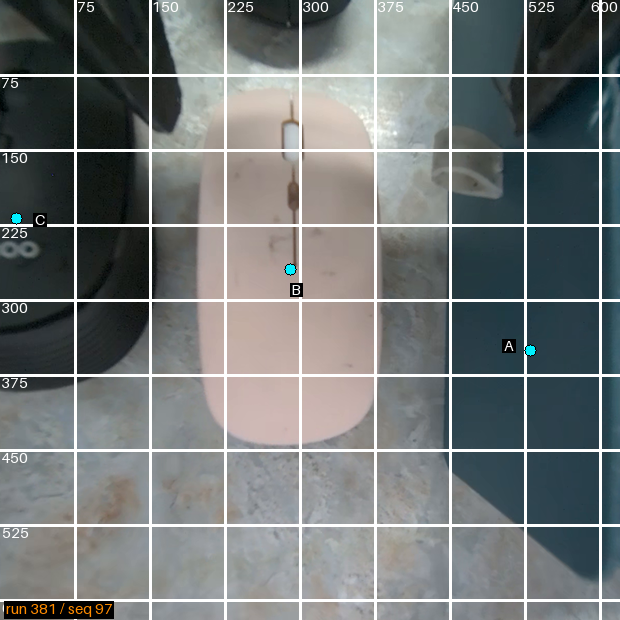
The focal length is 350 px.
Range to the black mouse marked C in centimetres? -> 8.7
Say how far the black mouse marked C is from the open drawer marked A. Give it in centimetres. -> 13.3
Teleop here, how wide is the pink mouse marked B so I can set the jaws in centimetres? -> 5.6
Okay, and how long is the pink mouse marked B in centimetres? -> 10.8
